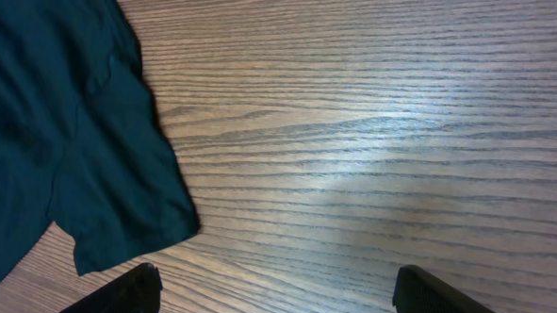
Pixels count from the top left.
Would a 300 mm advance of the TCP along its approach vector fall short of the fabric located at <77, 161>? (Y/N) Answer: N
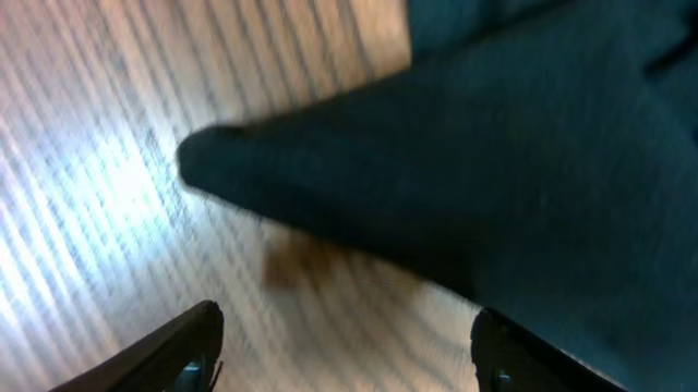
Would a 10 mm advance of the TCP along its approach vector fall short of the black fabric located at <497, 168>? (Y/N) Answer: Y
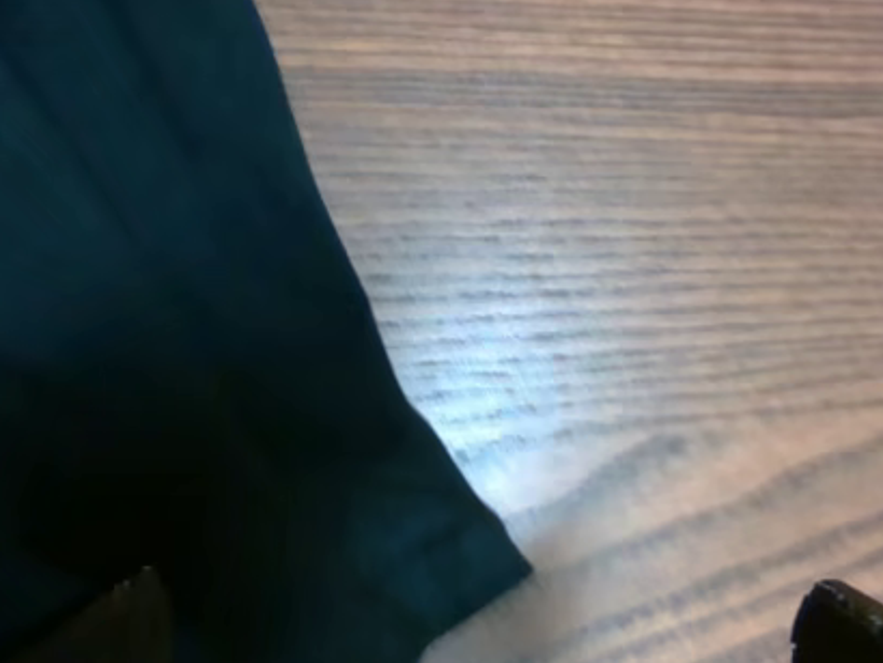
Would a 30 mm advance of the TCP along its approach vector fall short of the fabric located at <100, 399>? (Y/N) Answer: Y
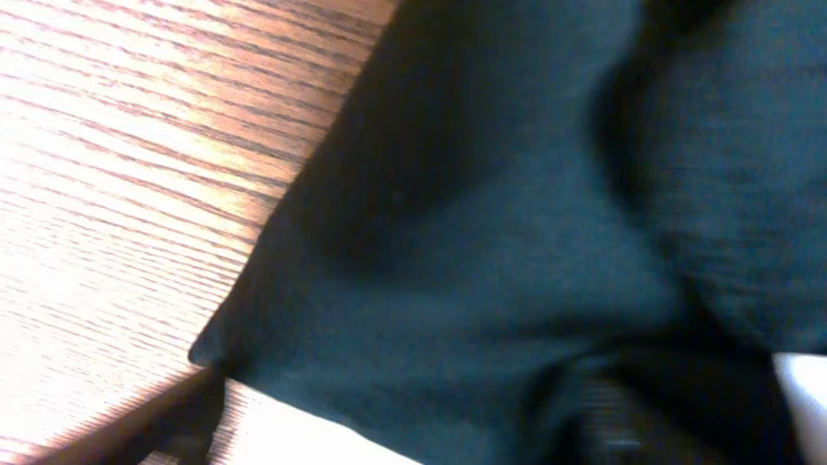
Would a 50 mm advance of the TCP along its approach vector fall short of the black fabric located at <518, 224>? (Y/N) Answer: N
